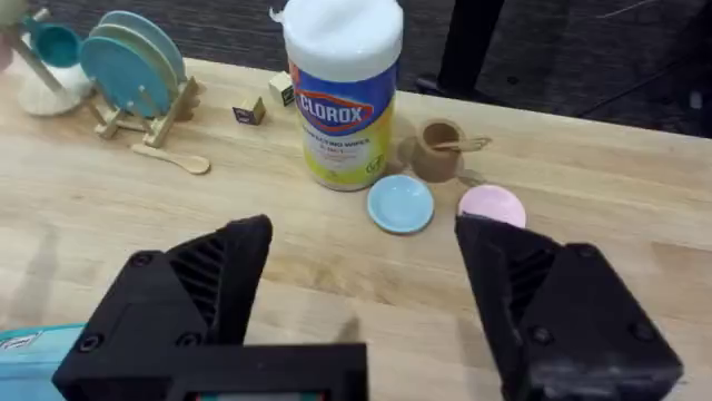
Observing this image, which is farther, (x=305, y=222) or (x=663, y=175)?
(x=663, y=175)

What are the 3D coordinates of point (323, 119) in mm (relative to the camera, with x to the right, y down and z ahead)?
(-37, -73, 398)

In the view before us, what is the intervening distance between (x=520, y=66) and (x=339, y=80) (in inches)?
71.37

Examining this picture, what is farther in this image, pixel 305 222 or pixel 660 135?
pixel 660 135

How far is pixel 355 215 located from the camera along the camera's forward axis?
0.49m

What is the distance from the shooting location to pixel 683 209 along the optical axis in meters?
0.51

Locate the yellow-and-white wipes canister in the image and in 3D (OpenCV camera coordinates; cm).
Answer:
(342, 95), at (-1.7, -8.8, 36.3)

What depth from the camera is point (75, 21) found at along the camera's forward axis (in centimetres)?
204.5

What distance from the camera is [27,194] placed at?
0.50 m

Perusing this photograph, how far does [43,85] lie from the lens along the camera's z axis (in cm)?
58.4

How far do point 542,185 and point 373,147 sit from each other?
0.771ft

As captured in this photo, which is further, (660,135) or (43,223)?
(660,135)

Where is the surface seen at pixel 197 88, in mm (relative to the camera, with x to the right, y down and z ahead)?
(-240, -156, 597)

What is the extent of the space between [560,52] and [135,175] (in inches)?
79.65

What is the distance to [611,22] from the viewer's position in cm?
208.0

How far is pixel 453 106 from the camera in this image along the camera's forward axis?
58.9 cm

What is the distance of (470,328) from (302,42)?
327 millimetres

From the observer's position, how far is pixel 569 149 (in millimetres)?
551
